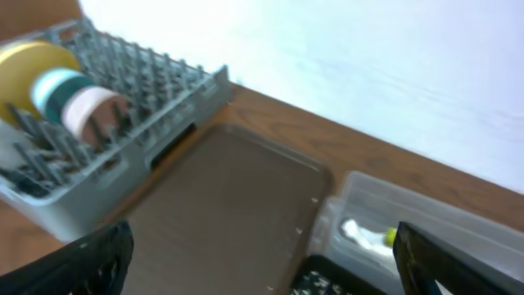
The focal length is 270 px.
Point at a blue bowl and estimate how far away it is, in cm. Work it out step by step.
Location: (59, 83)
Edges: (39, 111), (74, 70)
Size in pixels = sqrt((74 - 39)^2 + (111 - 70)^2) = 54 px
True size: about 10.0 cm
Distance from the camera = focal length * true size / size in pixels = 270 * 10.0 / 54 = 50.0 cm
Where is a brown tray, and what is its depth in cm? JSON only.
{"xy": [221, 221], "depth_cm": 45.9}
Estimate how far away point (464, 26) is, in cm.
44.3
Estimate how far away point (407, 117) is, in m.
0.579
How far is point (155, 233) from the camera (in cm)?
43.5
